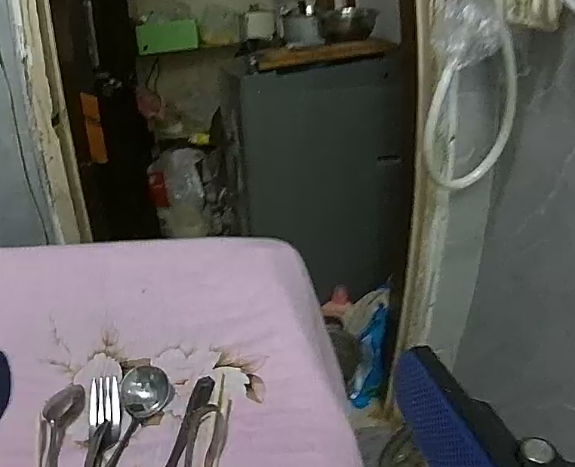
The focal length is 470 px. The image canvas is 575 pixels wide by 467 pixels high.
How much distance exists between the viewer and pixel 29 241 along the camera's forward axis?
811mm

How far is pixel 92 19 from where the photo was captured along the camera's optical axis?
1.369 m

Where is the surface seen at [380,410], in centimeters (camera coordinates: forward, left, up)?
(123.3, -27.8, -49.6)

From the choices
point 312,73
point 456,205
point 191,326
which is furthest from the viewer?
point 312,73

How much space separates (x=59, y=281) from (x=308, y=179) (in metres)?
0.832

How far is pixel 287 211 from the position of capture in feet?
4.146

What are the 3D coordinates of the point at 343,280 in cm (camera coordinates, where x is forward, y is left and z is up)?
(140.7, -17.3, -14.1)

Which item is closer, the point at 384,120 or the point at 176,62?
the point at 384,120

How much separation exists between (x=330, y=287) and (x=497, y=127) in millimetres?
761

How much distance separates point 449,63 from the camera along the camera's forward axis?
0.649m

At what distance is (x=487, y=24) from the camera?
0.597 meters

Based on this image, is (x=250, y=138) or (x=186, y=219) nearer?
(x=250, y=138)

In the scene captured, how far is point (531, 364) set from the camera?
748 millimetres

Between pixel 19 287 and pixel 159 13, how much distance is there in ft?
5.684

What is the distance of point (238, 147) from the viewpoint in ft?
4.303

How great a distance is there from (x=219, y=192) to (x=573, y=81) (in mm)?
1450

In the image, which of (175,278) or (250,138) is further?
(250,138)

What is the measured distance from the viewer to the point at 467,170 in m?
0.843

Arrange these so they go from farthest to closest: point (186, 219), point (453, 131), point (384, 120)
point (186, 219) > point (384, 120) > point (453, 131)

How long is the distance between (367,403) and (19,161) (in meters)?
1.086

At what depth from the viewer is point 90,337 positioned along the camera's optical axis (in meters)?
0.428

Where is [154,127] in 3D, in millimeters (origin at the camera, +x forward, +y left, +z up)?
(1920, 570, 464)

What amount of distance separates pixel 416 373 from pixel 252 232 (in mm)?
1185
